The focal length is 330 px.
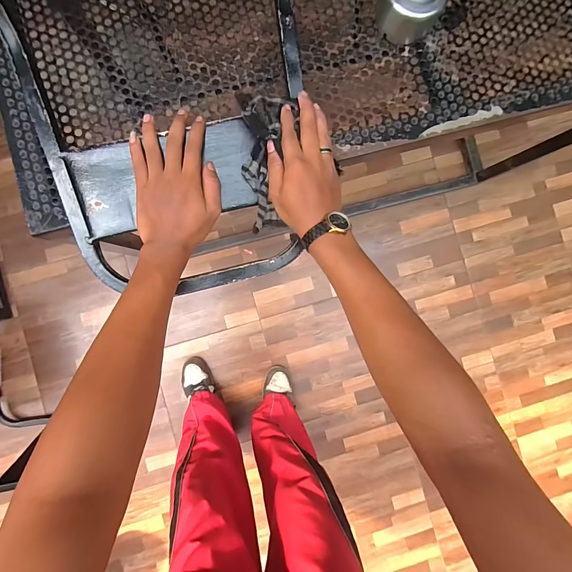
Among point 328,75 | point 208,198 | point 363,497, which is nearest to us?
point 208,198

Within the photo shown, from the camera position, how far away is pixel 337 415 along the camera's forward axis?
3.986 ft

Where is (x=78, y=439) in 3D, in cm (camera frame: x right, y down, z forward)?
(-14.3, 10.5, 22.5)

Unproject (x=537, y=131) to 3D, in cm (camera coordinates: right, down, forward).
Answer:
(92.8, -57.8, 122.9)

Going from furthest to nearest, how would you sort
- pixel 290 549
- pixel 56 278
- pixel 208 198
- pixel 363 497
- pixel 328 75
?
pixel 363 497 → pixel 56 278 → pixel 290 549 → pixel 328 75 → pixel 208 198

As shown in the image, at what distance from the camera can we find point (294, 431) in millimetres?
1054

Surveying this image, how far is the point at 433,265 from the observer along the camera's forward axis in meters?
1.242

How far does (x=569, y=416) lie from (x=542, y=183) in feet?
2.920

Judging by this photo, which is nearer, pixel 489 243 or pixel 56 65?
pixel 56 65

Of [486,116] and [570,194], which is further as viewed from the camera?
[570,194]

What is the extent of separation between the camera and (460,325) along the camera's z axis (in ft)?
4.164

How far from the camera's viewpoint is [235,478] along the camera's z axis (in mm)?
807

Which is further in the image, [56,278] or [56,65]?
[56,278]

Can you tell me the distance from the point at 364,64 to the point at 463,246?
0.983m

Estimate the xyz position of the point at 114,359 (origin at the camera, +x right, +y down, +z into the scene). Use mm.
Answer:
(-143, 61, 269)

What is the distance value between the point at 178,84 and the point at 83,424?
423mm

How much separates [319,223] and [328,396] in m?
0.964

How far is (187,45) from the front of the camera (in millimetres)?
425

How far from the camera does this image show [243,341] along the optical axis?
46.00 inches

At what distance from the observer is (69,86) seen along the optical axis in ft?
1.327

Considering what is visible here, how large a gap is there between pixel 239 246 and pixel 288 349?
0.407 metres

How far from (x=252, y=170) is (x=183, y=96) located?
6.28 inches

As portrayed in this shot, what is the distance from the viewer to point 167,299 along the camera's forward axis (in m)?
0.341
